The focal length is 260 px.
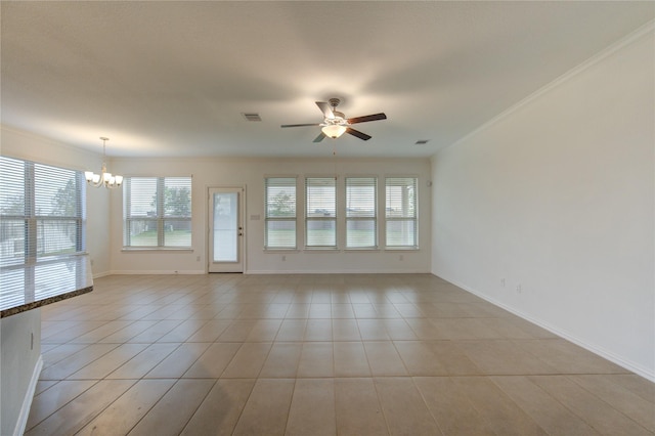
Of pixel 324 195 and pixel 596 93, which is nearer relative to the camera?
pixel 596 93

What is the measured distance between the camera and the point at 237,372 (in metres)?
2.24

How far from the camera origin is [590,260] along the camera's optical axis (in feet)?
8.32

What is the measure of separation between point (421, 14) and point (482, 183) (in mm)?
3139

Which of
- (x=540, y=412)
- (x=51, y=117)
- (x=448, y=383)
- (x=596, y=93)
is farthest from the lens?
(x=51, y=117)

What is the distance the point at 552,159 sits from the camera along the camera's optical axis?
295cm

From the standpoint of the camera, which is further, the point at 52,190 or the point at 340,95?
the point at 52,190

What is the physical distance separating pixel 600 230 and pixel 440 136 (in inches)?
110

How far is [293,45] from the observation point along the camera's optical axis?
7.17 feet

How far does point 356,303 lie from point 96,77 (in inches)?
164

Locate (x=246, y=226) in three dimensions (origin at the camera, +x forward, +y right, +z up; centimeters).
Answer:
(625, -196, -21)

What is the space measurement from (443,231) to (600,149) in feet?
10.9

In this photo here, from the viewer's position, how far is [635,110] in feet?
7.11

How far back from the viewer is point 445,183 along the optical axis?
5.53 m

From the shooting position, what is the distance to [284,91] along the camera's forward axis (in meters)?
2.95

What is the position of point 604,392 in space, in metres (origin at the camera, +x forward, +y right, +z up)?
(1.95, 2.08, -1.31)

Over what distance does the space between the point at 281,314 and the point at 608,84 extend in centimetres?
424

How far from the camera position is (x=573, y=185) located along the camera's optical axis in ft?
8.86

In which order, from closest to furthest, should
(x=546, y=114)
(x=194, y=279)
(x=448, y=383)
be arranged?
(x=448, y=383) → (x=546, y=114) → (x=194, y=279)

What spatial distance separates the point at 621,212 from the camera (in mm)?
2258

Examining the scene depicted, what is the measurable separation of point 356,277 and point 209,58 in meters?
4.71

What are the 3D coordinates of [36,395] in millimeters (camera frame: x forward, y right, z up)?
(1936, -2171, -1324)

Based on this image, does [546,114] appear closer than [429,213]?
Yes
